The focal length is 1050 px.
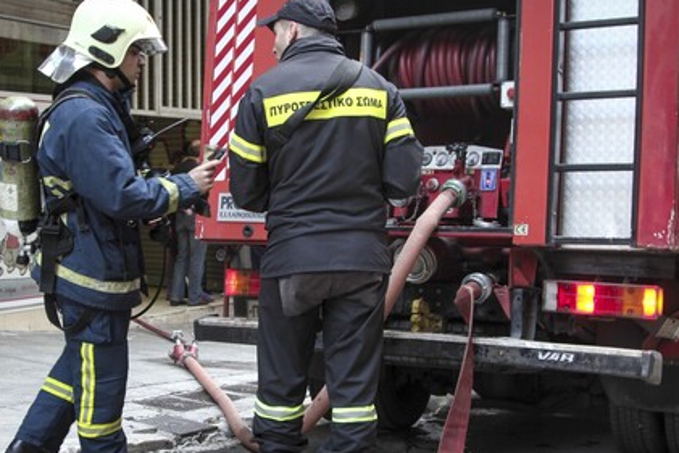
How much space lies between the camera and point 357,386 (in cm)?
407

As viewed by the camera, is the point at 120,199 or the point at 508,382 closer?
the point at 120,199

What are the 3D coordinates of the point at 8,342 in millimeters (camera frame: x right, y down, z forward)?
(-2787, 979, 8765)

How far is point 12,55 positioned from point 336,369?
6766 mm

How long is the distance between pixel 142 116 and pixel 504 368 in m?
7.51

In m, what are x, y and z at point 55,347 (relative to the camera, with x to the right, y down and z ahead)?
(-2.36, 1.01, 8.66)

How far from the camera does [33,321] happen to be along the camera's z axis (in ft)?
32.6

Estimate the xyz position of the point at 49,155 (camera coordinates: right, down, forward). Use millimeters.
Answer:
(-1195, -292, 4295)

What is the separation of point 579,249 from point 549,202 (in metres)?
0.25

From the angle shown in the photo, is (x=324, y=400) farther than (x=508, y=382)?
No

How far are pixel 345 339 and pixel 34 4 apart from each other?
6895mm

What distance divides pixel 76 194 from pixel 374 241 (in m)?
1.24

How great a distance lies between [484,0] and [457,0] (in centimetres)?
18

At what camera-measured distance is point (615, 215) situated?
4.60m

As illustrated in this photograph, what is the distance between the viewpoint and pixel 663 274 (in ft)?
15.2

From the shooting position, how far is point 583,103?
471 cm

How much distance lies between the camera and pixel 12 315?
9718 mm

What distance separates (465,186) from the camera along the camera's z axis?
16.7ft

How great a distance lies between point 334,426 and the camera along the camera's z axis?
13.4 feet

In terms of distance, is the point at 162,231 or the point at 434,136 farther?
the point at 434,136

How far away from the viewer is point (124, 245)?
14.4 feet
